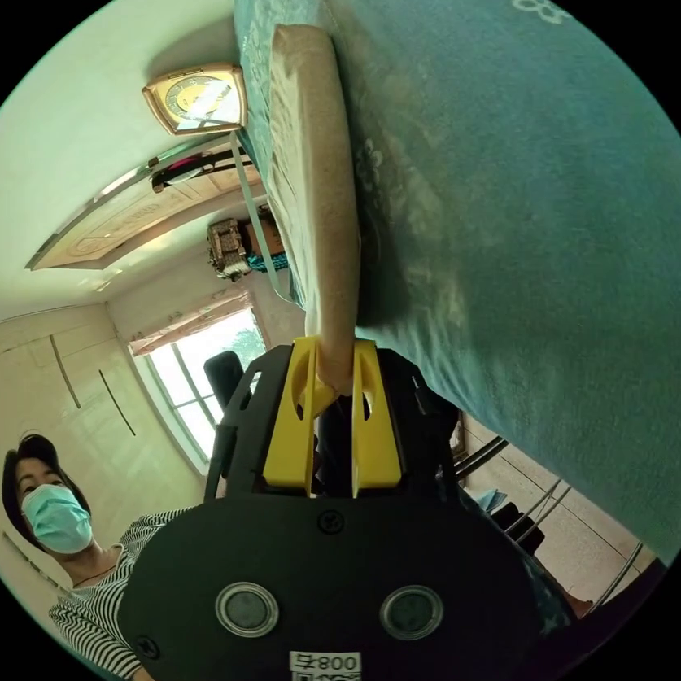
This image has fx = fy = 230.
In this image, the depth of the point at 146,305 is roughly 2.33 metres.
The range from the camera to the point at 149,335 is 2.43 metres.
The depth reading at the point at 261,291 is 2.70 metres.
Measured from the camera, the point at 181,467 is 2.86 metres away.
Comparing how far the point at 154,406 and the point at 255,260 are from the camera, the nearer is the point at 255,260.
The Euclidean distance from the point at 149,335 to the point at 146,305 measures 0.41 metres.
